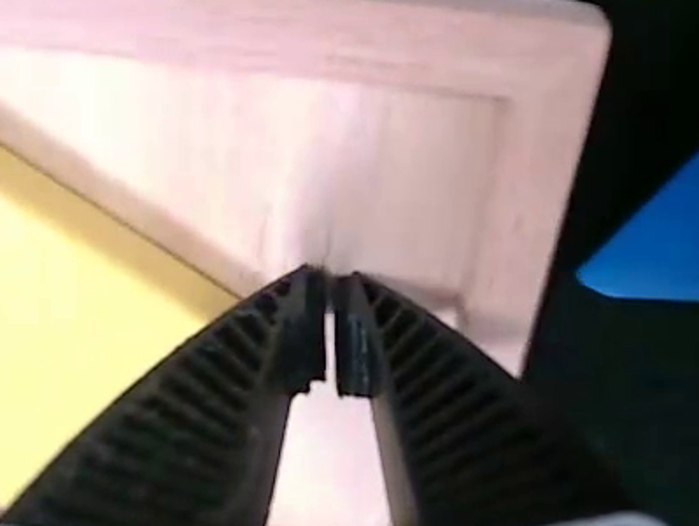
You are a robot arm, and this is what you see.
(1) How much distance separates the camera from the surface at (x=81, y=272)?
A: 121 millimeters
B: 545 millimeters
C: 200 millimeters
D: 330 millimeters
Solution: A
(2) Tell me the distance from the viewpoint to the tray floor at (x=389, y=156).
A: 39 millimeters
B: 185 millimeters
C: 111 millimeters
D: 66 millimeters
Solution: C
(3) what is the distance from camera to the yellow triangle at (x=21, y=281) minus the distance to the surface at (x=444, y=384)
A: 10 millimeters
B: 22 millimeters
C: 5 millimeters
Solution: B
